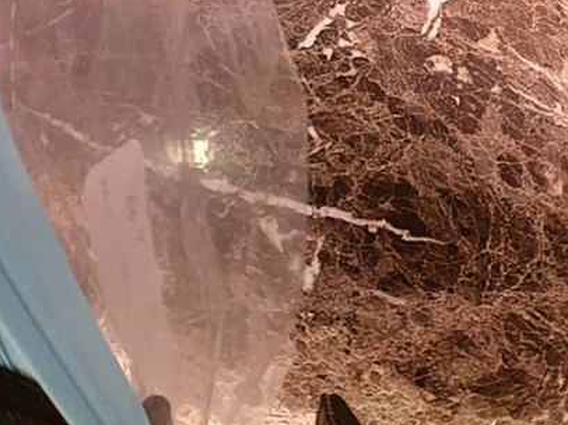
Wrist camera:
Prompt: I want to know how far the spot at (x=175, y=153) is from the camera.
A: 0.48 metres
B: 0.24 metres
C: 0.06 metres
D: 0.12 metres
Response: B: 0.24 metres

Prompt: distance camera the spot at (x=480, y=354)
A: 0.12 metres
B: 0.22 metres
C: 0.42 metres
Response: B: 0.22 metres

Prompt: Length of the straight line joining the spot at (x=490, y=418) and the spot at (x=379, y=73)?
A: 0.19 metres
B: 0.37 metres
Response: A: 0.19 metres

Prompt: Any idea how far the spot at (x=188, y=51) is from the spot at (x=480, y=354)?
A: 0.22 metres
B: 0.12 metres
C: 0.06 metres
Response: A: 0.22 metres

